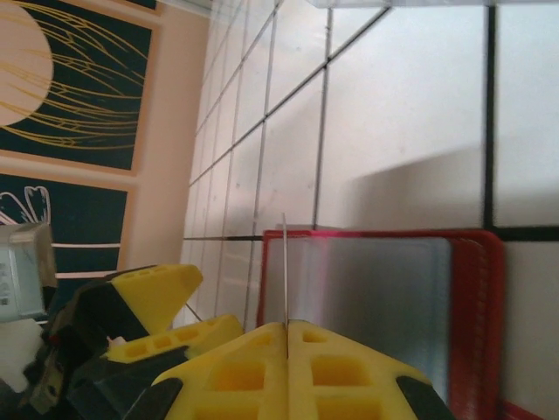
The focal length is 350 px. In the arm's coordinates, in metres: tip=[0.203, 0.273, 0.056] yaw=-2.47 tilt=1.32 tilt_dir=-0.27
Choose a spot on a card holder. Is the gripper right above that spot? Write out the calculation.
Card holder: pixel (376, 297)
Spot straight below the gripper: (416, 343)
Error right in the picture ~ -0.016 m
Error up in the picture ~ 0.017 m
Picture right, in the arm's axes = (cos(yaw), sin(yaw)) = (cos(-2.47), sin(-2.47)) = (-0.783, -0.622)
Picture up, in the arm's axes = (-sin(yaw), cos(yaw)) = (0.622, -0.783)
Move = error right * picture right + error up * picture up = -0.016 * (-0.783, -0.622) + 0.017 * (0.622, -0.783) = (0.023, -0.003) m
Target = tip + move = (0.203, 0.273) + (0.023, -0.003) = (0.226, 0.270) m
Distance to move = sqrt(0.023**2 + (-0.003)**2) = 0.023 m
Lined up (within 0.02 m)? 0.023 >= 0.02, so no
